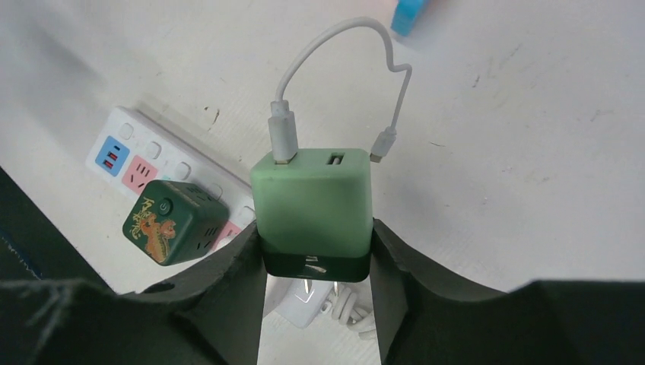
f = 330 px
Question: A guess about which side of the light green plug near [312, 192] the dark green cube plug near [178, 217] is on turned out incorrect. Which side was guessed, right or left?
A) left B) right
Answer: B

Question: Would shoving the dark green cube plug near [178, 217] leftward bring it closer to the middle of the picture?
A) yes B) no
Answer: B

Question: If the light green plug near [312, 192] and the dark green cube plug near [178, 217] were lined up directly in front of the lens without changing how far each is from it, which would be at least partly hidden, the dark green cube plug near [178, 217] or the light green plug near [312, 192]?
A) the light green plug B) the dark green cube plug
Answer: B

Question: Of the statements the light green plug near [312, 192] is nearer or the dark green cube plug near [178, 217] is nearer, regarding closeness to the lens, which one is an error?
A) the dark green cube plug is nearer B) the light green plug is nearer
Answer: A

